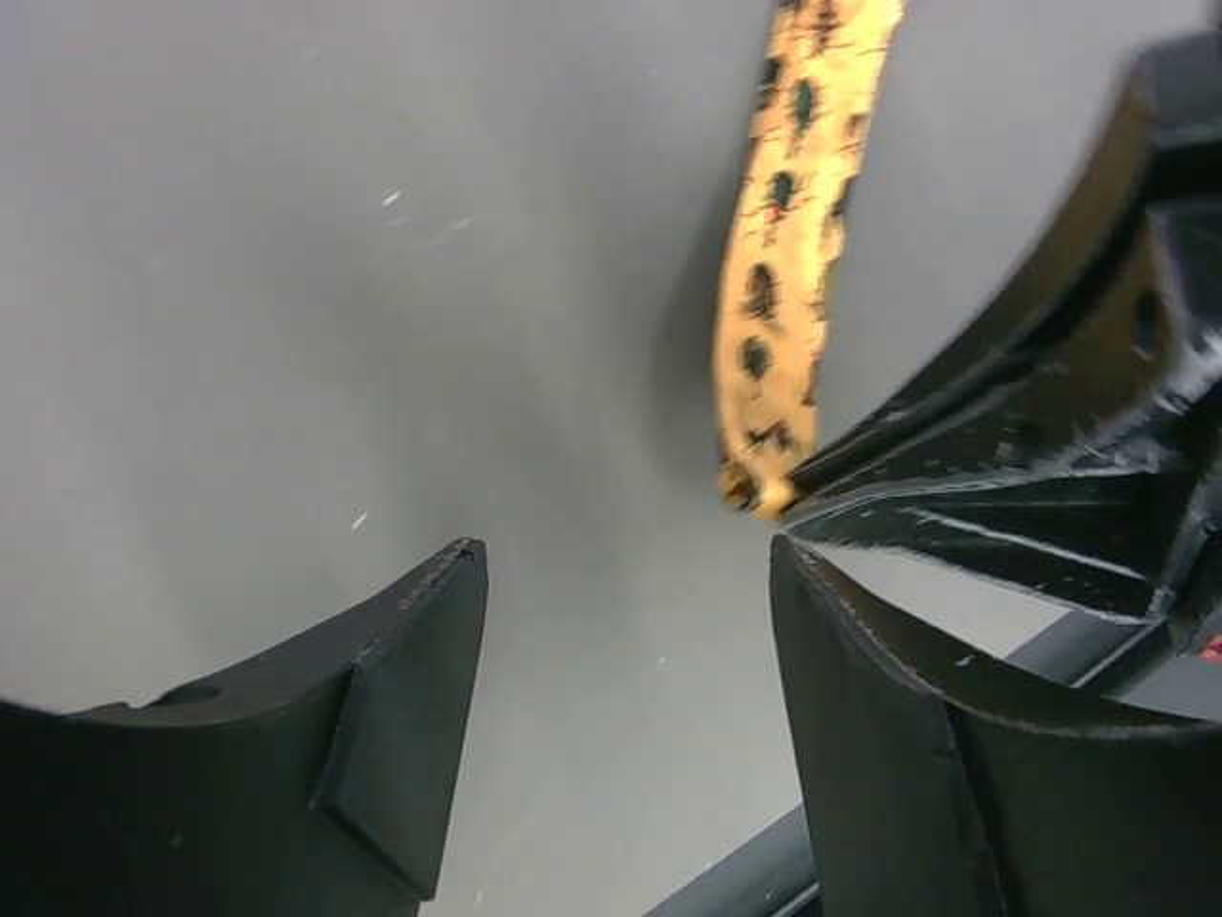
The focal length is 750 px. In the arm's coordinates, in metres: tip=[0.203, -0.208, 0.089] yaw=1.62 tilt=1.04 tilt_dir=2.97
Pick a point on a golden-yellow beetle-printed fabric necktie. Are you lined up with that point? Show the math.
Golden-yellow beetle-printed fabric necktie: at (829, 42)
Spot straight below the gripper: (536, 556)
Gap right in the picture ~ 0.096 m
Gap up in the picture ~ 0.176 m
Picture right, in the arm's axes = (cos(yaw), sin(yaw)) = (cos(1.62), sin(1.62)) = (-0.049, 0.999)
Picture up, in the arm's axes = (-sin(yaw), cos(yaw)) = (-0.999, -0.049)
Move = gap right * picture right + gap up * picture up = 0.096 * (-0.049, 0.999) + 0.176 * (-0.999, -0.049) = (-0.181, 0.087) m
New position = tip + move = (0.203, -0.208) + (-0.181, 0.087) = (0.022, -0.121) m
Distance to move = sqrt((-0.181)**2 + 0.087**2) = 0.201 m
Lined up (within 0.02 m)? 0.201 >= 0.02, so no
